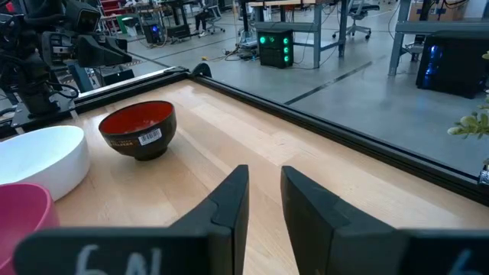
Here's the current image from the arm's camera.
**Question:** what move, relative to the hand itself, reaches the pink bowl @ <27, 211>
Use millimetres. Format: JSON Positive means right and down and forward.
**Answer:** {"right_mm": -236, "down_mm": 105, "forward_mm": 114}

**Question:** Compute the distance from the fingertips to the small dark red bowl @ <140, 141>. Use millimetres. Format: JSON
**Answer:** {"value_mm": 285}

